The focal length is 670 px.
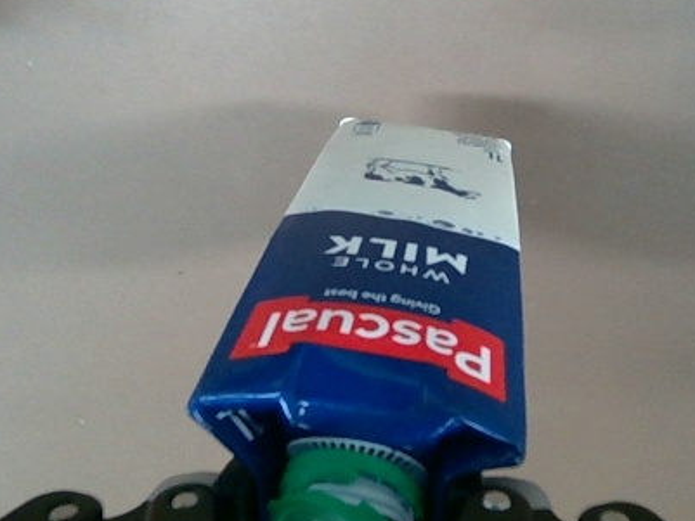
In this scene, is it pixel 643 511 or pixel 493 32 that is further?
pixel 493 32

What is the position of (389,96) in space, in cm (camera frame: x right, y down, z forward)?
(2.6, -10.0, 40.3)

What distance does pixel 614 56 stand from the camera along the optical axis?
14.77 inches

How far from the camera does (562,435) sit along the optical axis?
1.584ft

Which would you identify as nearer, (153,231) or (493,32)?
(493,32)

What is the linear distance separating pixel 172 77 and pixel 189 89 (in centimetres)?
1.3

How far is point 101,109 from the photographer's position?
43.0 centimetres

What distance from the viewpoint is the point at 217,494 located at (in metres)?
0.12

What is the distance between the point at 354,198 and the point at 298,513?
8.8cm

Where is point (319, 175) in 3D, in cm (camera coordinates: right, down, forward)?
(-0.8, -2.5, 19.3)

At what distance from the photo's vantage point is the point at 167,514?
0.383 feet

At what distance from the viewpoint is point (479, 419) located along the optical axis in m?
0.12

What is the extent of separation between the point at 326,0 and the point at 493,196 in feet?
0.81

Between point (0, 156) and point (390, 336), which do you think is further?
point (0, 156)

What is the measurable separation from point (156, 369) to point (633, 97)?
0.37 meters

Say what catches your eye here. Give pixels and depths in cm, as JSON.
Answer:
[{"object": "milk", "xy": [385, 315], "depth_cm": 13.7}]

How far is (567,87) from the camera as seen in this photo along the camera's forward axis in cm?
38.6

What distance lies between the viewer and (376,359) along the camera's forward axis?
0.415 ft
